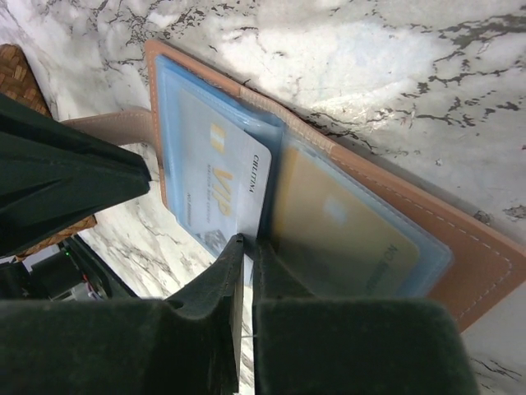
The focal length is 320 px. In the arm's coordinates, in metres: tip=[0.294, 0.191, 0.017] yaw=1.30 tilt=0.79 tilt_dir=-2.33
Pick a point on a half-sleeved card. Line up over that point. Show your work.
Half-sleeved card: at (215, 173)
Where the gripper would land: (263, 235)
Offset right in the image ≈ -0.015 m
Offset up in the image ≈ 0.032 m
Image right, in the arm's axes = (cos(yaw), sin(yaw)) = (cos(1.30), sin(1.30)) = (0.267, 0.964)
Image up, in the arm's axes = (-sin(yaw), cos(yaw)) = (-0.964, 0.267)
Move = offset right · image right + offset up · image up = -0.015 · (0.267, 0.964) + 0.032 · (-0.964, 0.267) = (-0.035, -0.006) m
Goal = tip + move = (0.294, 0.191) + (-0.035, -0.006) = (0.259, 0.185) m
Distance to move = √((-0.035)² + (-0.006)²) = 0.036 m
Lined up before the move (within 0.02 m)? 0.036 ≥ 0.02, so no
